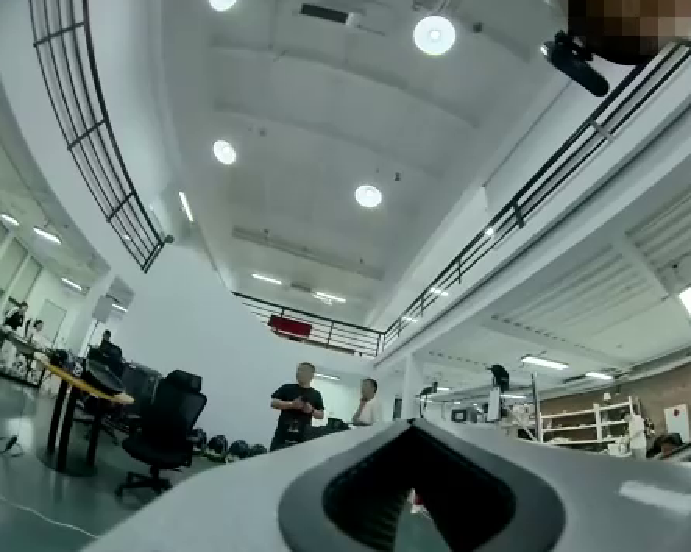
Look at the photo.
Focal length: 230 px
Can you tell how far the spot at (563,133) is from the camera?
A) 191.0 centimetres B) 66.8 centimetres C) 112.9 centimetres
A)
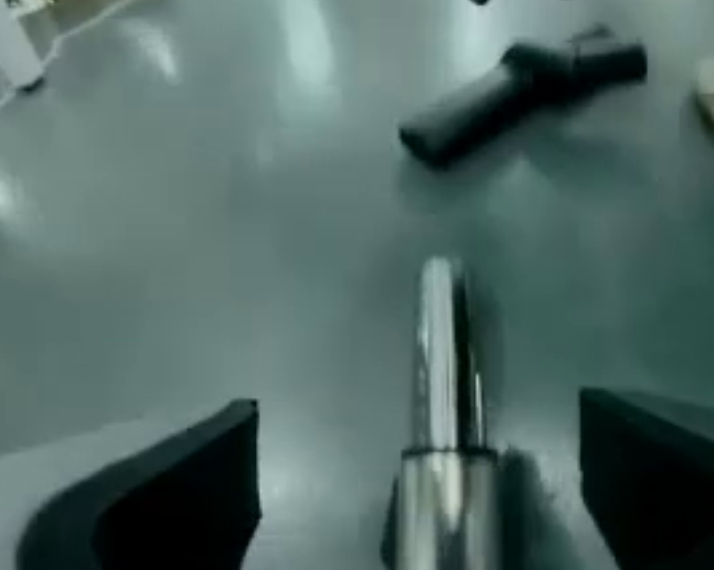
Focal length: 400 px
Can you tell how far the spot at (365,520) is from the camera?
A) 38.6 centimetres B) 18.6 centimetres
B)
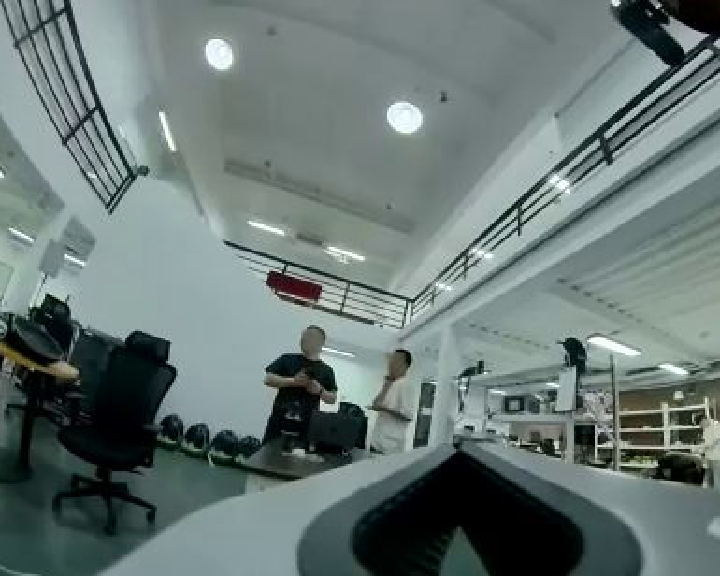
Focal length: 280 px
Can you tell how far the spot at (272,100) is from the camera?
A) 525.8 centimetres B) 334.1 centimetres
A)
